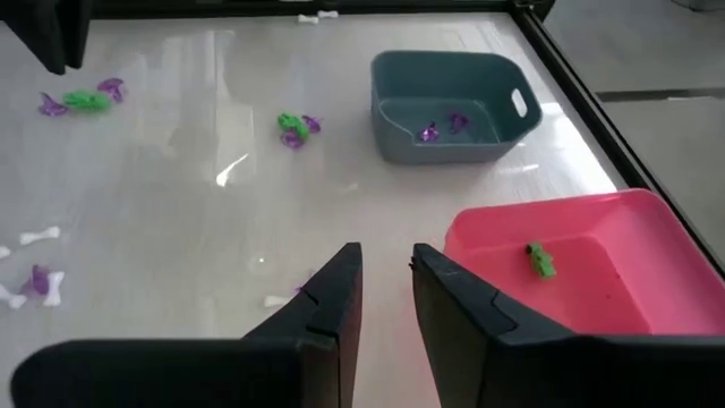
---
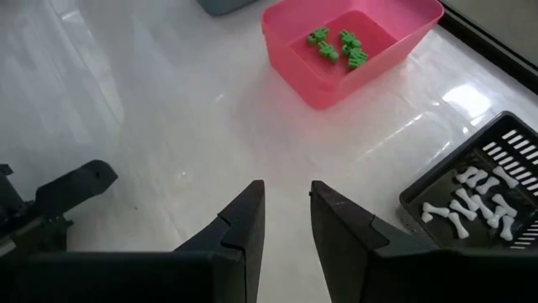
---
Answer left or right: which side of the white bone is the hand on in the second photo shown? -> left
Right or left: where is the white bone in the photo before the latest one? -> left
